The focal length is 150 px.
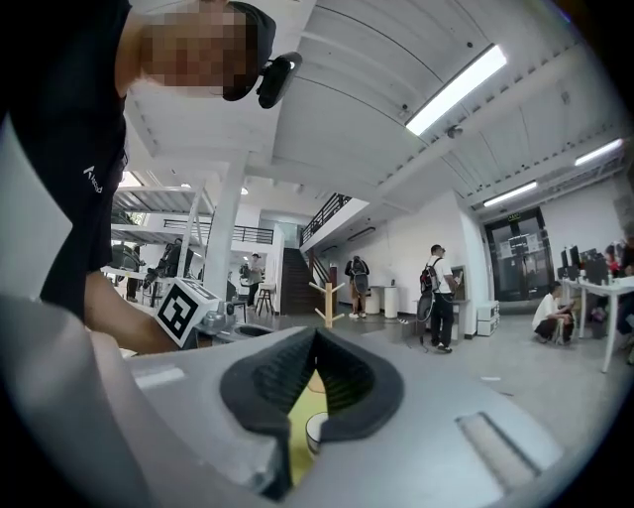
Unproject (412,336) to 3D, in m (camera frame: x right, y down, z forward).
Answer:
(1.900, 1.690, 2.481)

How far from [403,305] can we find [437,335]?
1574mm

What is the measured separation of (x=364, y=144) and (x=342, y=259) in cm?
498.5

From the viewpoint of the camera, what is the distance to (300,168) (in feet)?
7.574

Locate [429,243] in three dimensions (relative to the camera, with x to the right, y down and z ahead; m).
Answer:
(2.603, -0.212, 3.024)

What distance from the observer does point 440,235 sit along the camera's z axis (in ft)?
9.085

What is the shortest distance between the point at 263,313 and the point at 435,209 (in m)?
5.015

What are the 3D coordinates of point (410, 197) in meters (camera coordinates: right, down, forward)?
(2.172, -1.282, 3.071)

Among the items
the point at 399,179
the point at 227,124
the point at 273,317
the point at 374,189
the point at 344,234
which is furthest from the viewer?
the point at 344,234

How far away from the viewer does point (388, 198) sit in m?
3.031

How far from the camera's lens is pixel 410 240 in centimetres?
353.9

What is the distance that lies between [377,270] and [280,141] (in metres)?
4.246

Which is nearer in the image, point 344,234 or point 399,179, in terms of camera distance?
point 399,179

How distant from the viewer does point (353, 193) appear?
2.732m

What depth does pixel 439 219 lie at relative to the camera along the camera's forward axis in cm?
279.8

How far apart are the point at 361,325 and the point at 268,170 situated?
3326 millimetres

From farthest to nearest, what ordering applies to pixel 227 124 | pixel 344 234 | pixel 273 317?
pixel 344 234 > pixel 273 317 > pixel 227 124

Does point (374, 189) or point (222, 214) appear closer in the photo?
point (222, 214)

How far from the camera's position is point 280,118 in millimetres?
1531

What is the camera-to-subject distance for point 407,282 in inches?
138.08

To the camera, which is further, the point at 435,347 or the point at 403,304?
the point at 403,304

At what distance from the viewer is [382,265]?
14.354 feet

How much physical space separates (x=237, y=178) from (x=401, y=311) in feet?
15.047
